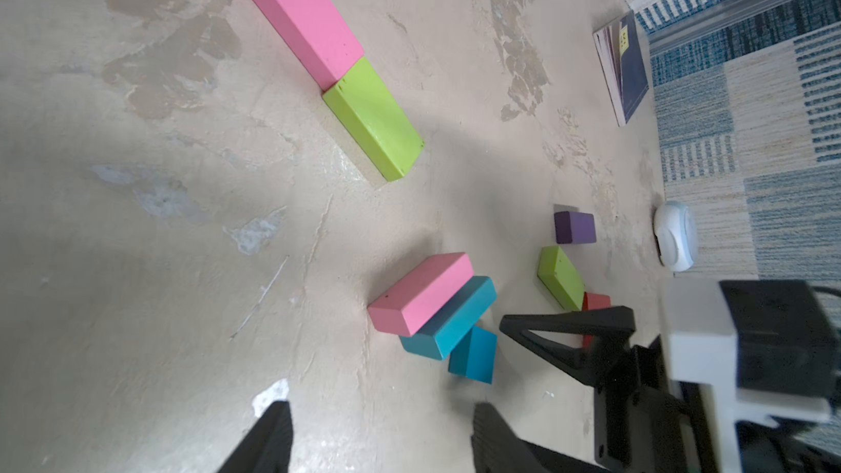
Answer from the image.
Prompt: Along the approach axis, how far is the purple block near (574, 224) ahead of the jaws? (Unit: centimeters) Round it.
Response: 23 cm

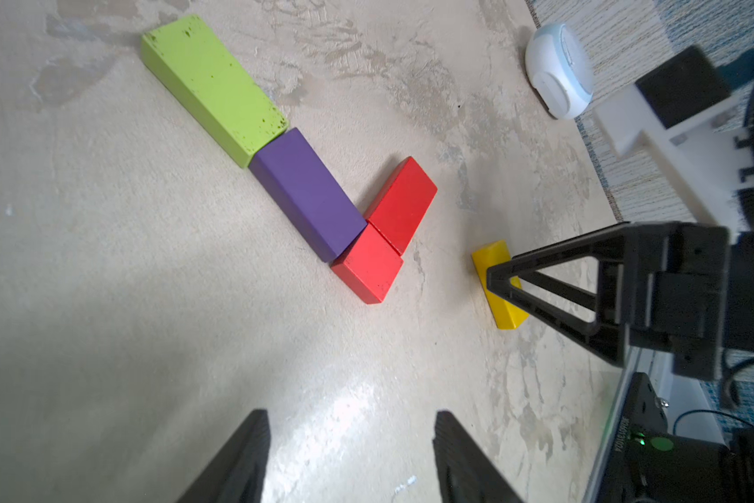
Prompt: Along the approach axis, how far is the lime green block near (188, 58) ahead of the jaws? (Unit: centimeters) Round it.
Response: 9 cm

